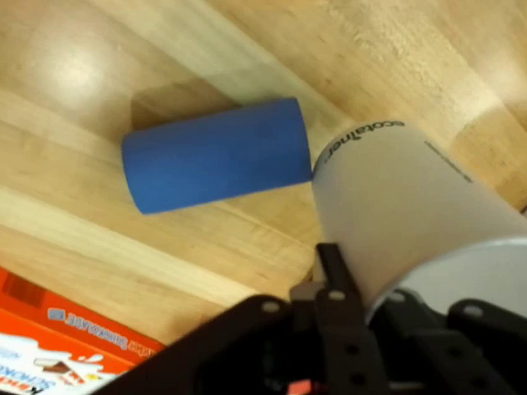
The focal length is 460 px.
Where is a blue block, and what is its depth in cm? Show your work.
Pixel: (229, 154)
Opposite edges: (125, 175), (306, 138)
Apparent size = √((306 - 125)² + (175 - 138)²) = 185 px
Physical size ≈ 7.3 cm
Distance = focal length · physical size / apparent size = 460 · 7.3 / 185 = 18.2 cm
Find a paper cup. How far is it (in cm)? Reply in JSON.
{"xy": [432, 237], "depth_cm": 12.6}
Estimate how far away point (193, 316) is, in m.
0.327
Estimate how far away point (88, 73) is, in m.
0.190
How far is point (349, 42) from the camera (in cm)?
19.3
